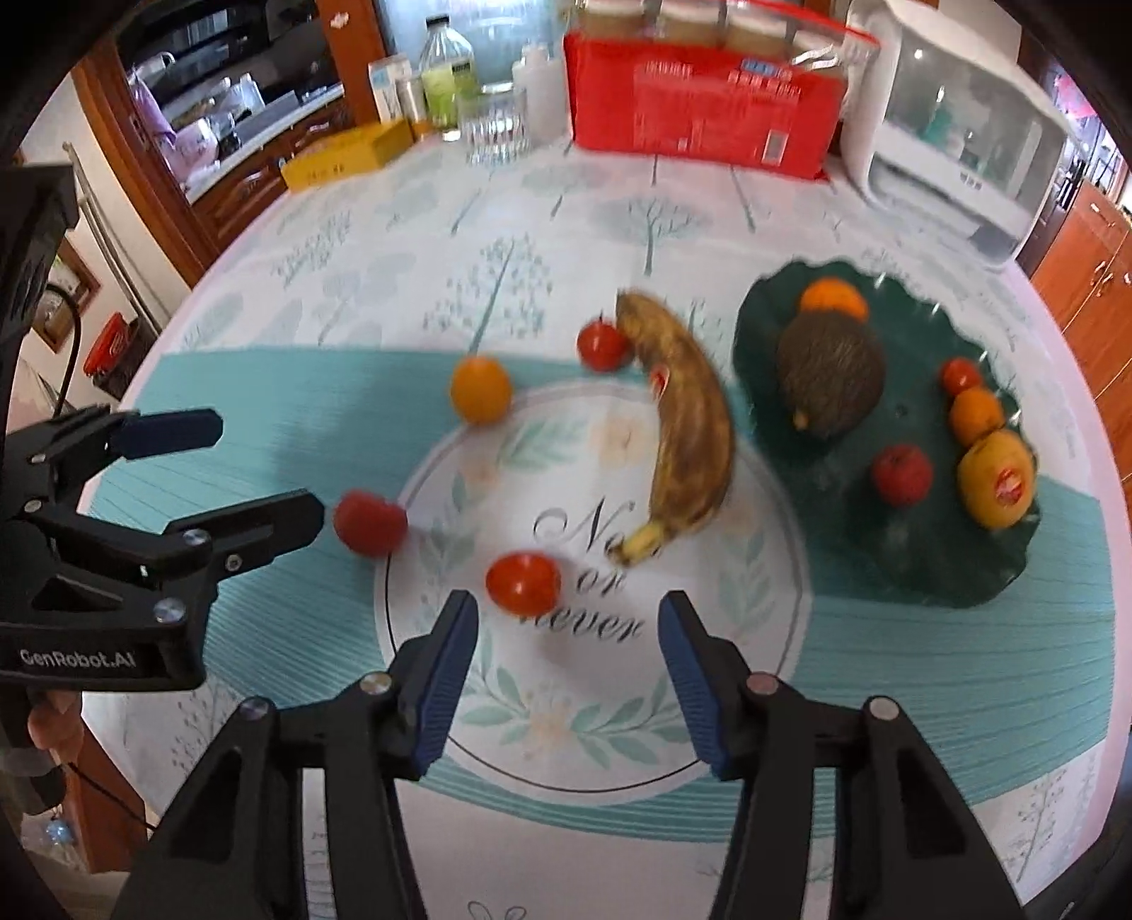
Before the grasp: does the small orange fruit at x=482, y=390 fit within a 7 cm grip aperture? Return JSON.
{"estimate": true}
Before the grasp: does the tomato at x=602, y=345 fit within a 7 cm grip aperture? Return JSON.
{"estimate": true}
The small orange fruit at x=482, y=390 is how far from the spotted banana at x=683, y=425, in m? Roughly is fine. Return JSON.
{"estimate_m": 0.10}
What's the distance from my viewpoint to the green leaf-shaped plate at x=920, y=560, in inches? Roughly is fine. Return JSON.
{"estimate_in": 6}
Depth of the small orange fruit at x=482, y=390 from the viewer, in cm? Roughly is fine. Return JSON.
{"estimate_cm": 20}
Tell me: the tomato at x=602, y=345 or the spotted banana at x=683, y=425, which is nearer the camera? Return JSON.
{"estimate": "spotted banana"}
